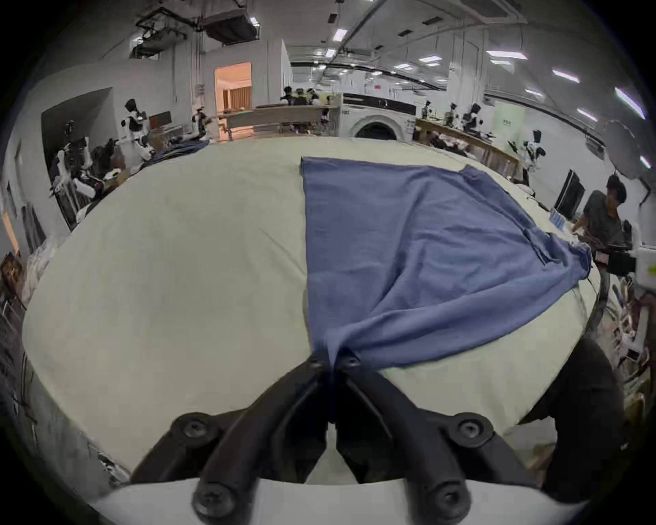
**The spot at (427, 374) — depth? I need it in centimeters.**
about 12.0cm

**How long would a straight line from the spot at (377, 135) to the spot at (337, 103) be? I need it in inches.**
about 15.2in

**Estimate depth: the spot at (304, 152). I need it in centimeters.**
about 50.6cm

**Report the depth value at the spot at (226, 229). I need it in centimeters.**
about 21.7cm

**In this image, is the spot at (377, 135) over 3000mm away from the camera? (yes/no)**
no

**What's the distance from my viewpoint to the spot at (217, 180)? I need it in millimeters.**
about 336mm

